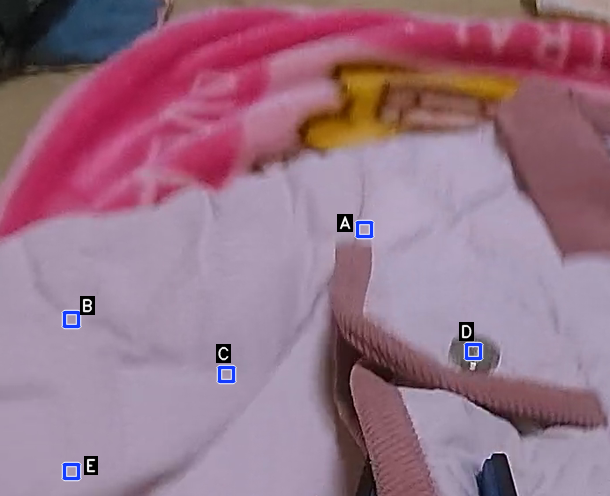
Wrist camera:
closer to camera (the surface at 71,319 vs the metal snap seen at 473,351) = the metal snap seen at 473,351
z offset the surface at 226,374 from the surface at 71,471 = 3.2 centimeters
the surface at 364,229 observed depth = 23.1 centimeters
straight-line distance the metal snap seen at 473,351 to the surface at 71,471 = 13.2 centimeters
